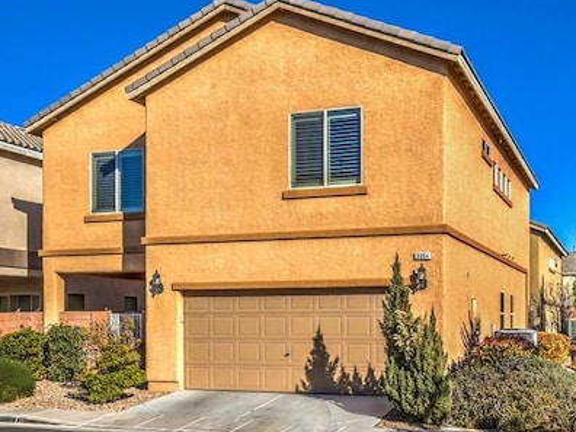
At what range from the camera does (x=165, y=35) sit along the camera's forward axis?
66.4 feet

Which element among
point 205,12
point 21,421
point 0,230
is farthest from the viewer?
point 0,230

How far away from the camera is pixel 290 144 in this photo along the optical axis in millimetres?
16379

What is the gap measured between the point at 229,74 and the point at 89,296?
1010 centimetres

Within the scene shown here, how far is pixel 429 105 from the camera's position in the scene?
1529cm

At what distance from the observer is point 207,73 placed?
1723cm

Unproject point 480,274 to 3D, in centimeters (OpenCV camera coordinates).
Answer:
(468, 141, 1914)

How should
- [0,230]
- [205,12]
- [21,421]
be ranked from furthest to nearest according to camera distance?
[0,230] > [205,12] > [21,421]

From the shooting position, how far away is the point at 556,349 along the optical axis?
18900 mm

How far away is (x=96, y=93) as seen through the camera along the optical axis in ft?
67.5

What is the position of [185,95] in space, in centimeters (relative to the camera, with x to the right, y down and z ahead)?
(-222, -263, 1738)

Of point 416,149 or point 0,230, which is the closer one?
point 416,149

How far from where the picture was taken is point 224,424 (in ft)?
45.8

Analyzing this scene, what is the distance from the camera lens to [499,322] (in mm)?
22284

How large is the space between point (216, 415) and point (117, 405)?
242cm

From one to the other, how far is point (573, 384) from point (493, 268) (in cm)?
718

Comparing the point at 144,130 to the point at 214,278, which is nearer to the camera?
the point at 214,278

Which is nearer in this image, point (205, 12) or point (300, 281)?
point (300, 281)

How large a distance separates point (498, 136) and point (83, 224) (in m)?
11.4

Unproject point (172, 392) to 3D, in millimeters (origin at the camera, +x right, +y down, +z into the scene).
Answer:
(-2419, 3691, 16857)

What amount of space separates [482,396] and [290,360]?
4327mm

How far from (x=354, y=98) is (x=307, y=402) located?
6.04 metres

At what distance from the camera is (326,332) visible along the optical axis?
16.1 m
